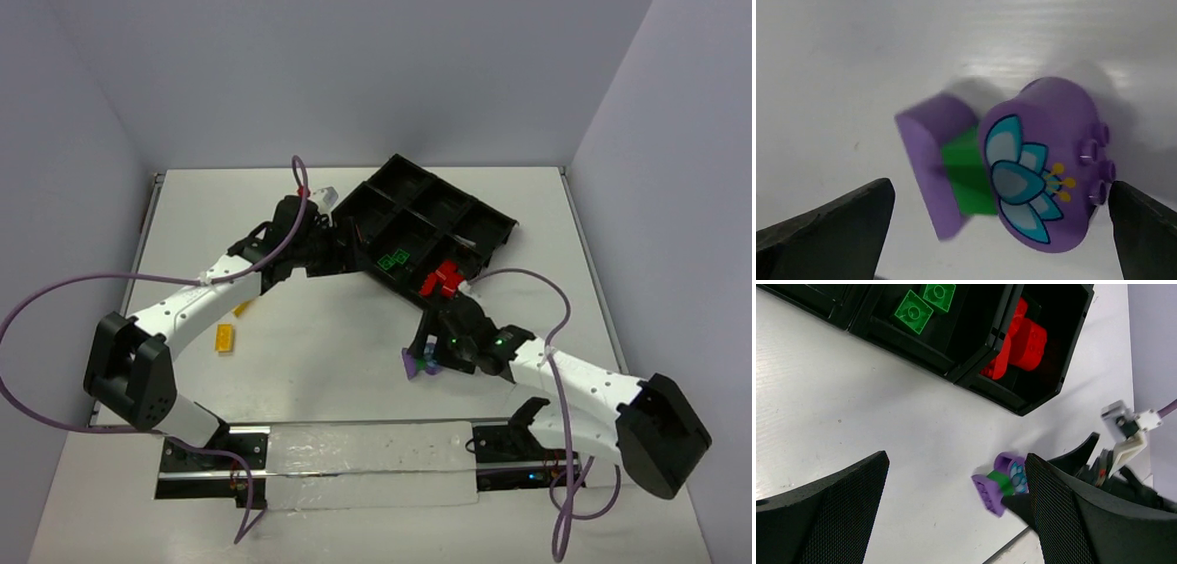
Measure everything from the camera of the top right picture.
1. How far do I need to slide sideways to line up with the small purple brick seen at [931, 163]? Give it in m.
I'd say 0.029 m left.
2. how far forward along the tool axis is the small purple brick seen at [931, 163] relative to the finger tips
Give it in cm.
Still 1.2 cm.
